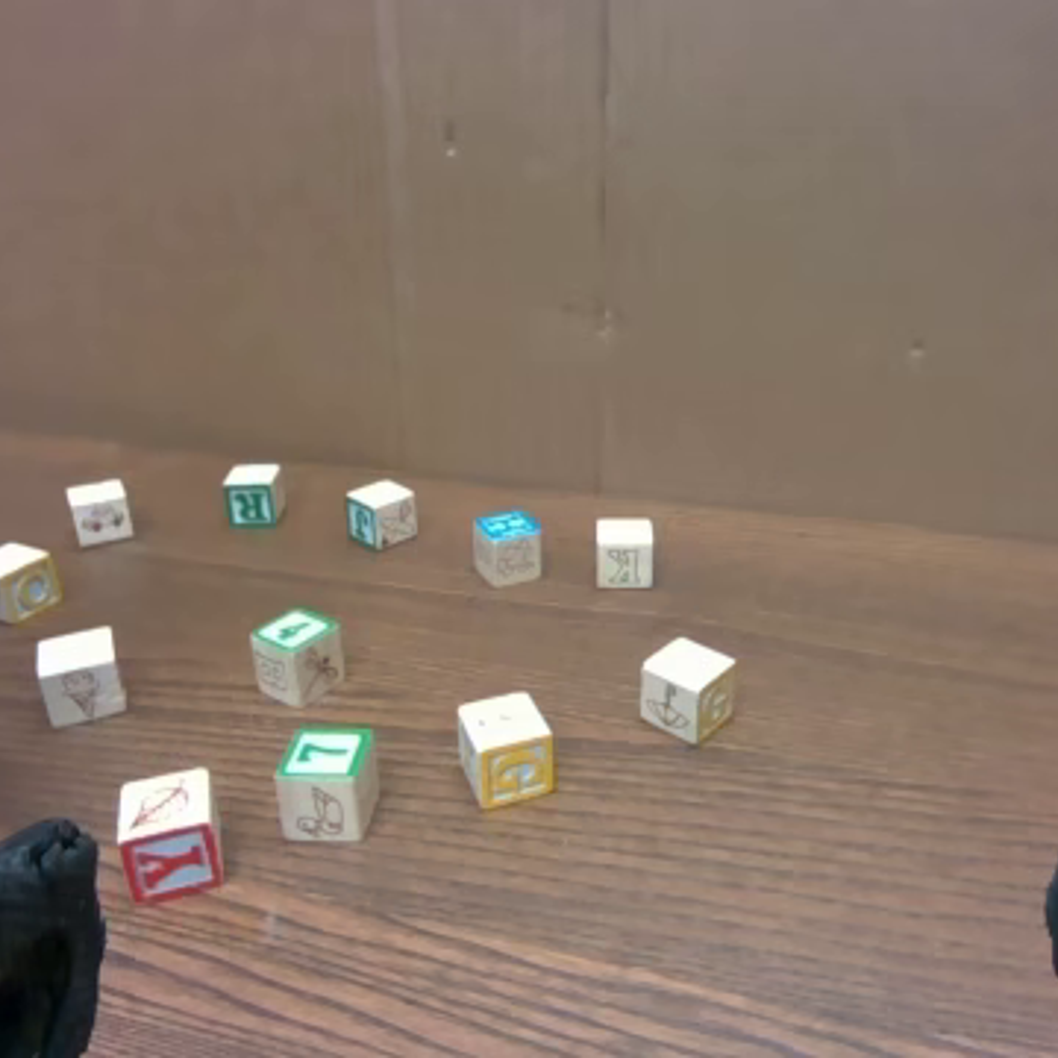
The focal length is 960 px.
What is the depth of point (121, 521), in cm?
57.9
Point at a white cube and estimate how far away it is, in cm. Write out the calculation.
Pixel: (686, 700)
Opposite edges: (687, 642), (687, 742)
Apparent size = 742 - 642 = 100 px
Physical size: about 4.3 cm
Distance from the camera = focal length * physical size / apparent size = 960 * 4.3 / 100 = 41.3 cm
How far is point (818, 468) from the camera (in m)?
0.61
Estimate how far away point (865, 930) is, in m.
0.32
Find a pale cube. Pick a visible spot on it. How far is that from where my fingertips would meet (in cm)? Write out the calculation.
Where the fingertips would meet: at (595, 874), depth: about 9.5 cm
Pale cube: at (327, 768), depth: about 34.4 cm
Ahead = object depth - fingertip depth = 34.4 - 9.5 = 24.9 cm
Right of the fingertips: about -9.7 cm
Down from the fingertips: about 5.3 cm
Total distance = sqrt(ahead^2 + right^2 + down^2) = sqrt(24.9^2 + (-9.7)^2 + 5.3^2) = 27.2 cm
